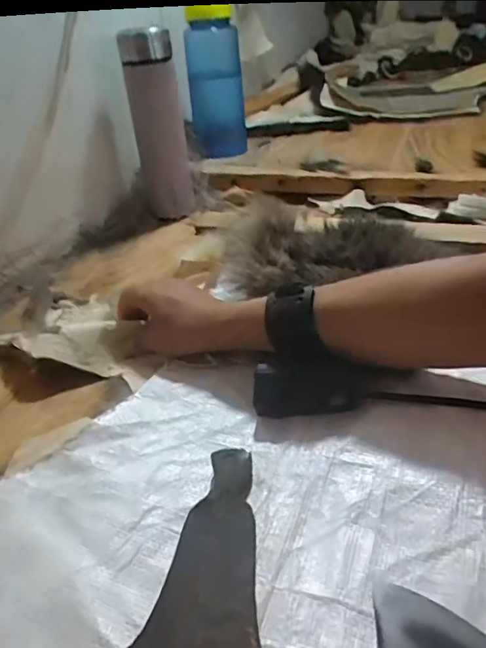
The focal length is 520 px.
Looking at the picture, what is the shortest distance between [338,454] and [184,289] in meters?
0.189

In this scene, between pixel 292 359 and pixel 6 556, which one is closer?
pixel 6 556

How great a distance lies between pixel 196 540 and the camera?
0.285 meters

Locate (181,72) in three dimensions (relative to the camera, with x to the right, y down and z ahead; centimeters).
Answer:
(-8.8, -35.7, 73.8)

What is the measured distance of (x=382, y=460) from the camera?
1.026 feet

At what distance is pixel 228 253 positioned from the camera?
0.474 m

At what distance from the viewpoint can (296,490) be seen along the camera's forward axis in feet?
1.021

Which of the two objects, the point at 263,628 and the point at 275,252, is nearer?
the point at 263,628

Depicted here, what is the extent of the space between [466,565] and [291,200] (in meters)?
0.529

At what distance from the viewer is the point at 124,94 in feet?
2.051

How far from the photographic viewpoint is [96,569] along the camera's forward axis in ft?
0.916

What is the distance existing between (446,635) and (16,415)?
0.328 m

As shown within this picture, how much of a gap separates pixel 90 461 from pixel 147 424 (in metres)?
0.047

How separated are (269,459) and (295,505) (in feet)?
0.136

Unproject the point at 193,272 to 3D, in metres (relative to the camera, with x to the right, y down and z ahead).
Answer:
(-0.050, -0.052, 0.524)

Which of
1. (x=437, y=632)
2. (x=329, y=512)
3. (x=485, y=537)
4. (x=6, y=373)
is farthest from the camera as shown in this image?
(x=6, y=373)

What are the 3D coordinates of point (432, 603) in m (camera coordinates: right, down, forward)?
(0.090, 0.132, 0.247)

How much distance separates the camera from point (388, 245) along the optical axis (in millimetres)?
458

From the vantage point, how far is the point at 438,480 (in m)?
0.291

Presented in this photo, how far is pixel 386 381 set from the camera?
345 mm

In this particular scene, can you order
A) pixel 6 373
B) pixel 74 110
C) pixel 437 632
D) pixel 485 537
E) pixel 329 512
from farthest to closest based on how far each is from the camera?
pixel 74 110, pixel 6 373, pixel 329 512, pixel 485 537, pixel 437 632

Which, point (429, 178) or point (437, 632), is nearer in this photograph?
point (437, 632)

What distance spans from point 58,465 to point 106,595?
0.308 ft
